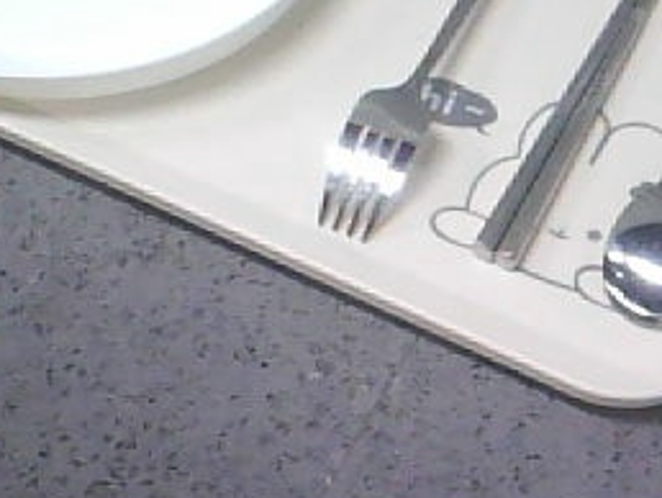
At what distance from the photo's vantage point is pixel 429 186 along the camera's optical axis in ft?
1.273

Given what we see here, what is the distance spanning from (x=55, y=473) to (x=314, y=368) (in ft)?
0.246

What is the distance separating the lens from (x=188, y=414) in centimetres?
34.6

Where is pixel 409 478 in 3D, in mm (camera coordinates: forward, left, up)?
(333, -21, -61)

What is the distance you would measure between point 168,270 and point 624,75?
0.161m

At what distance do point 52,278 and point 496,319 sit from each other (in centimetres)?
12.9

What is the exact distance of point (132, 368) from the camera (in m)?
0.355

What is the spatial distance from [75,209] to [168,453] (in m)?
0.088

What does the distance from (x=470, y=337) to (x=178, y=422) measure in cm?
8.3

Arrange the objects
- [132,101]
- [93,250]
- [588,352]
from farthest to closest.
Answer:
[132,101]
[93,250]
[588,352]

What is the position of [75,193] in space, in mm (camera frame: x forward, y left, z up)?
(391, 77, 16)

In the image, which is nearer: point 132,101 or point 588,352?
point 588,352

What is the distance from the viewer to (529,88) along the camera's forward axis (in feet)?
1.345

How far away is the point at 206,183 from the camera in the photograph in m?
0.390

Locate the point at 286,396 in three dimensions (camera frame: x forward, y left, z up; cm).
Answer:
(34.8, 1.2, -4.1)

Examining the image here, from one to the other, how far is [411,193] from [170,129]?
7.9 cm

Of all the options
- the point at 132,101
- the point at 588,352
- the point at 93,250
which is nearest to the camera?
the point at 588,352

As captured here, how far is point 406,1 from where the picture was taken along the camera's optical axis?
433mm

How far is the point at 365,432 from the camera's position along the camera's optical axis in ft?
1.120

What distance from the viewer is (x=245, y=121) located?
40.4 centimetres

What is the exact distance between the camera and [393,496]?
1.083 feet

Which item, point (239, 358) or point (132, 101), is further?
point (132, 101)
